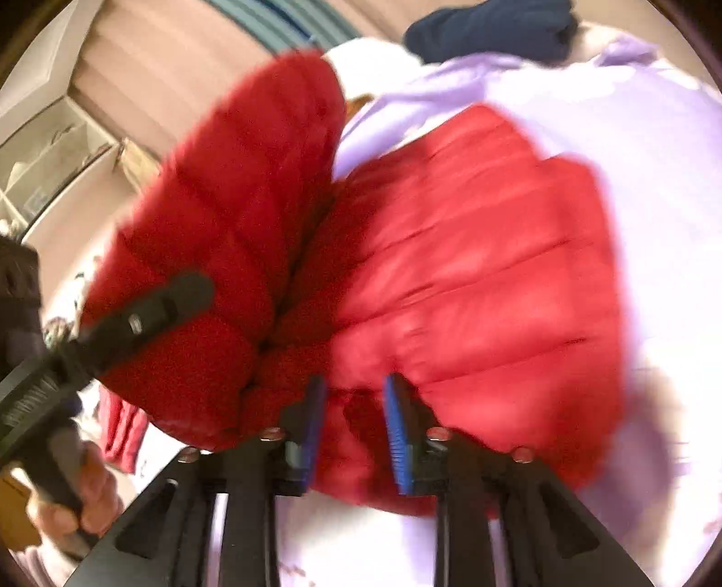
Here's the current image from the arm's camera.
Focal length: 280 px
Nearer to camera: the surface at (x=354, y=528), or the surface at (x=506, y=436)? surface at (x=506, y=436)
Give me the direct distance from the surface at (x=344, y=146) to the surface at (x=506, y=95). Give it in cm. 29.6
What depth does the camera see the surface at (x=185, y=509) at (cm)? 3.9
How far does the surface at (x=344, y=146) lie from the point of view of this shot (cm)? 46.9
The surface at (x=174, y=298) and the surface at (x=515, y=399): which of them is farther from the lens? surface at (x=174, y=298)
